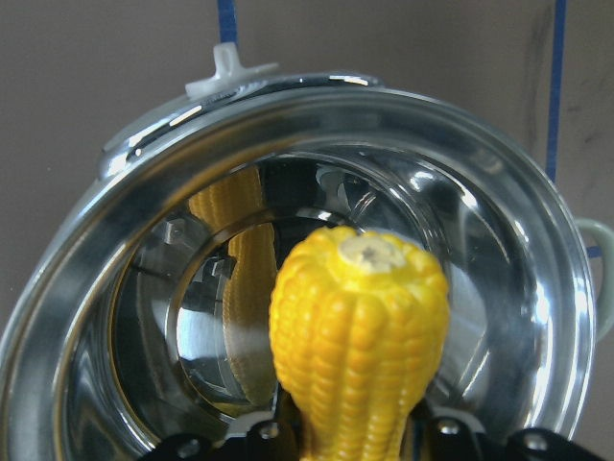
[INFO] farther of the spot at pixel [17, 400] and the spot at pixel [505, 248]: spot at pixel [505, 248]
[INFO] camera-nearest of the spot at pixel [537, 392] and the spot at pixel [192, 39]: spot at pixel [537, 392]
[INFO] the spot at pixel [107, 281] z distance from camera (inches): 6
[INFO] range the spot at pixel [67, 170] to the spot at pixel [192, 39] (inches): 4
[INFO] distance from camera to the spot at pixel [70, 29] (inches): 9
